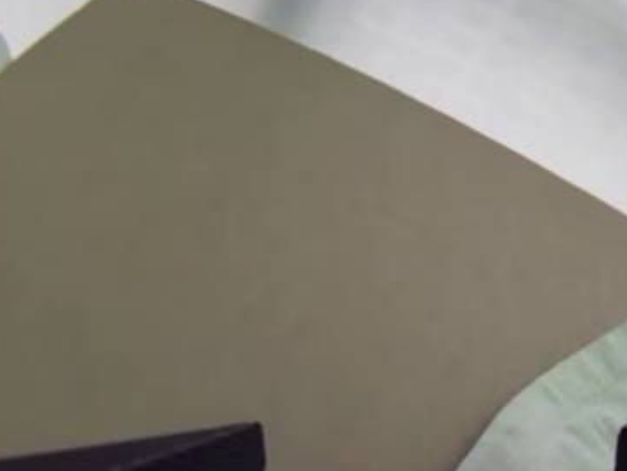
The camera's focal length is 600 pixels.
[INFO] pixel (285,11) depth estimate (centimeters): 53.3
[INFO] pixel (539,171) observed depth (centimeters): 47.9
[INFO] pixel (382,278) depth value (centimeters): 35.5
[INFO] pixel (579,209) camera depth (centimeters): 46.6
